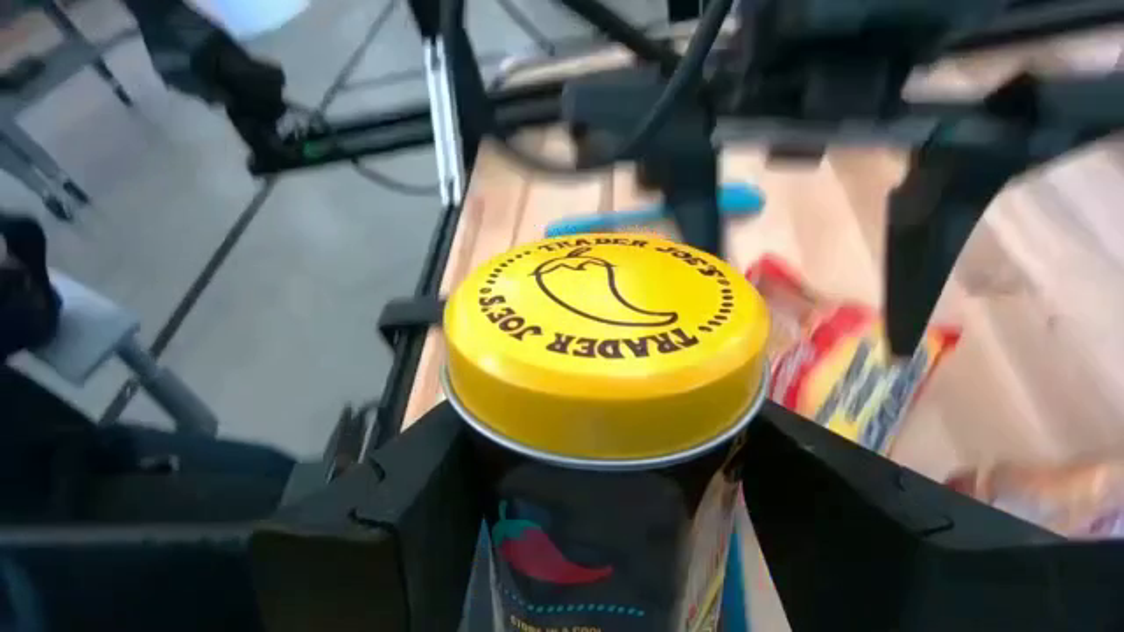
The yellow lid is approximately 4.2 cm in width.
